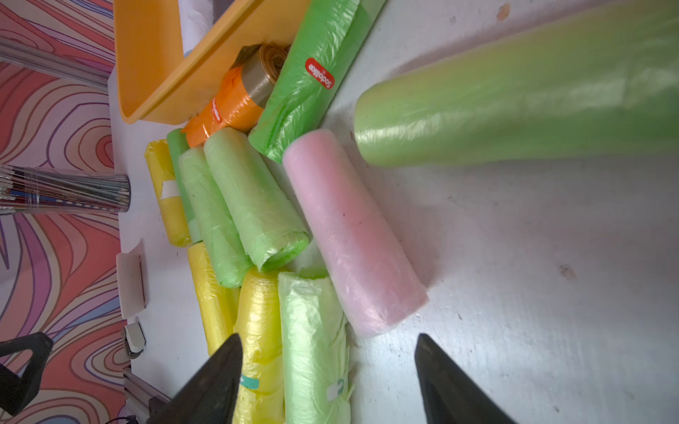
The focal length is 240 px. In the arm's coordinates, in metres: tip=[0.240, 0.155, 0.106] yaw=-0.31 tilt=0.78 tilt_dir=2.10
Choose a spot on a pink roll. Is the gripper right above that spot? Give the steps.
Pink roll: pixel (380, 289)
Spot straight below the gripper: (382, 309)
Error right in the picture ≈ -0.001 m
Error up in the picture ≈ 0.010 m
Picture right, in the arm's axes = (cos(yaw), sin(yaw)) = (cos(-0.31), sin(-0.31)) = (0.952, -0.305)
Picture up, in the arm's axes = (-sin(yaw), cos(yaw)) = (0.305, 0.952)
Move = error right × picture right + error up × picture up = -0.001 × (0.952, -0.305) + 0.010 × (0.305, 0.952) = (0.002, 0.010) m
Target = tip + move = (0.240, 0.155) + (0.002, 0.010) = (0.242, 0.165) m
Length of the move = √(0.002² + 0.010²) = 0.010 m
Lined up (within 0.02 m)? 0.010 < 0.02, so yes
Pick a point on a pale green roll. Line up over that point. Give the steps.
Pale green roll: pixel (312, 315)
Spot straight below the gripper: (382, 309)
Error right in the picture ≈ -0.055 m
Error up in the picture ≈ -0.016 m
Picture right, in the arm's axes = (cos(yaw), sin(yaw)) = (cos(-0.31), sin(-0.31)) = (0.952, -0.305)
Picture up, in the arm's axes = (-sin(yaw), cos(yaw)) = (0.305, 0.952)
Move = error right × picture right + error up × picture up = -0.055 × (0.952, -0.305) + (-0.016) × (0.305, 0.952) = (-0.057, 0.002) m
Target = tip + move = (0.240, 0.155) + (-0.057, 0.002) = (0.183, 0.157) m
Length of the move = √((-0.057)² + 0.002²) = 0.057 m
Lined up already (within 0.02 m)? 0.057 ≥ 0.02, so no
